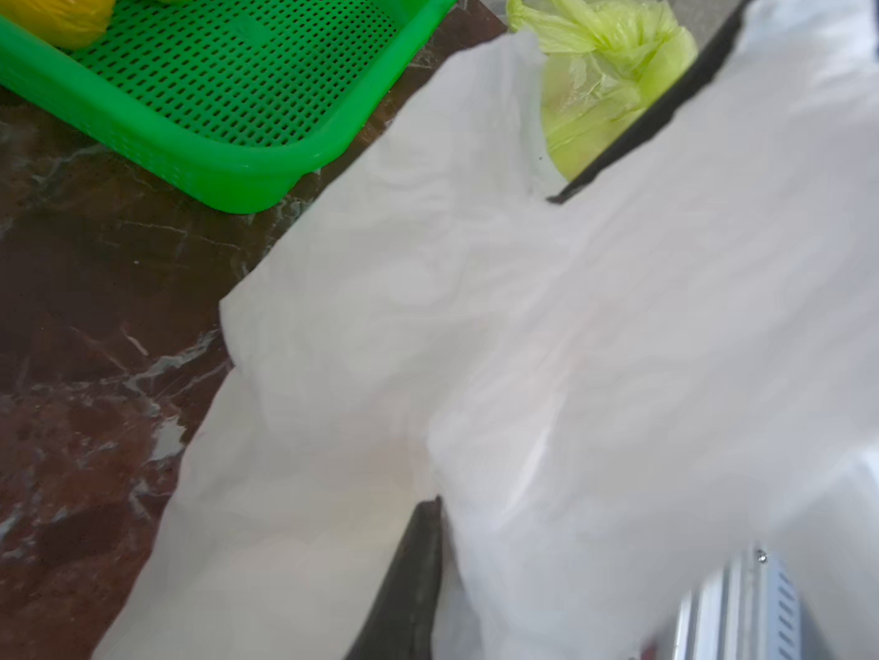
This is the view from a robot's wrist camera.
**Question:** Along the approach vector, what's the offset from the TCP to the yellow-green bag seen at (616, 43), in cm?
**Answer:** about 33.2 centimeters

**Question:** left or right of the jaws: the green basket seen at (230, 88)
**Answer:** left

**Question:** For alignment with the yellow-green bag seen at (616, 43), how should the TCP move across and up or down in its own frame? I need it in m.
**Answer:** 0.125 meters right / 0.098 meters up

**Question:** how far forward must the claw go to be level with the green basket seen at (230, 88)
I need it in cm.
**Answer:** about 28.6 centimeters

